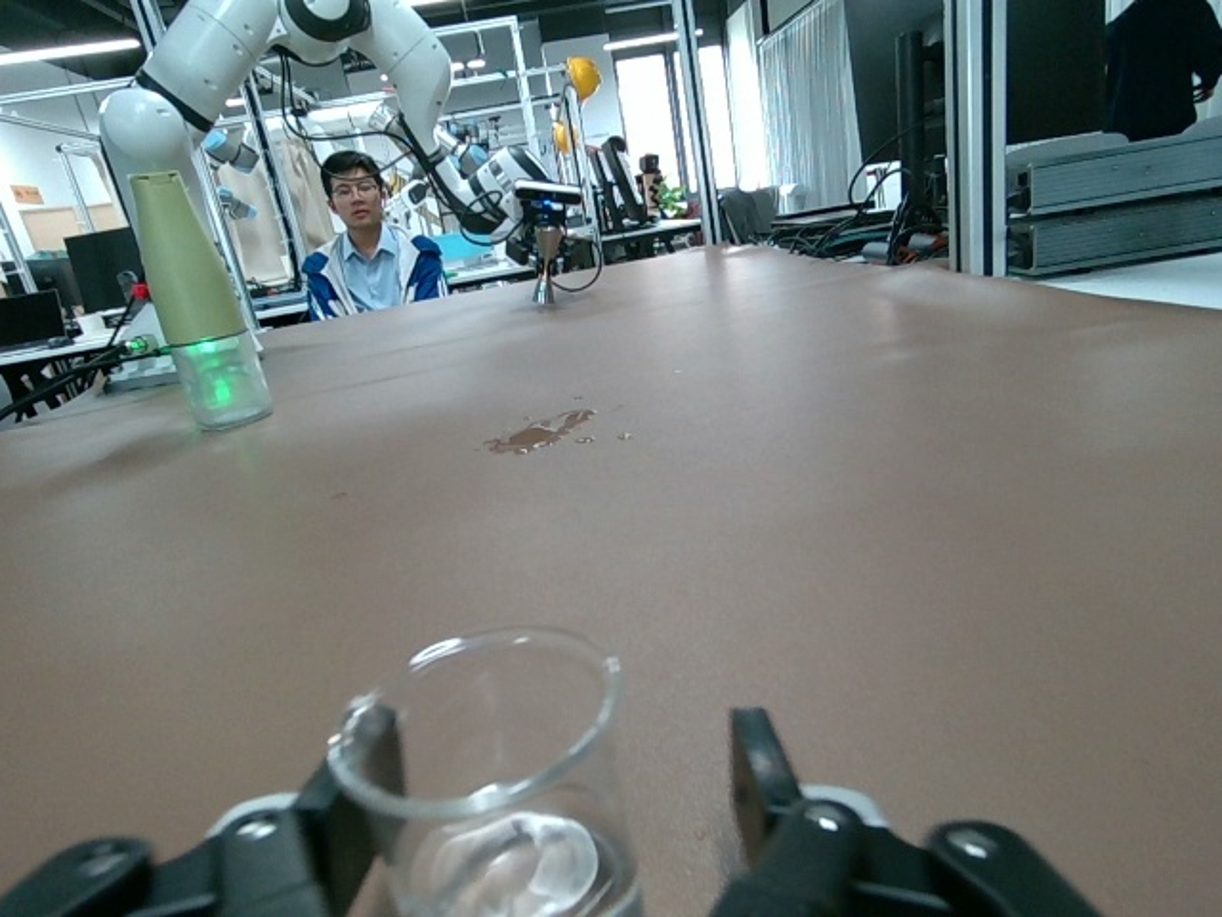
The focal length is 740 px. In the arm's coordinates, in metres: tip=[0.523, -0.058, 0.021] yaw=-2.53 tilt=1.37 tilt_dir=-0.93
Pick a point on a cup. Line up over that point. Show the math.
Cup: pixel (485, 776)
Where the gripper would land: (585, 815)
Offset right in the picture: about -0.029 m
Offset up in the picture: about 0.024 m
Picture right, in the arm's axes = (cos(yaw), sin(yaw)) = (cos(-2.53), sin(-2.53)) = (-0.819, -0.574)
Picture up, in the arm's axes = (-sin(yaw), cos(yaw)) = (0.574, -0.819)
Move = offset right * picture right + offset up * picture up = -0.029 * (-0.819, -0.574) + 0.024 * (0.574, -0.819) = (0.038, -0.003) m
Goal = tip + move = (0.523, -0.058) + (0.038, -0.003) = (0.561, -0.061) m
Distance to move = sqrt(0.038^2 + (-0.003)^2) = 0.038 m
Lined up before the move (within 0.02 m)? 0.038 >= 0.02, so no
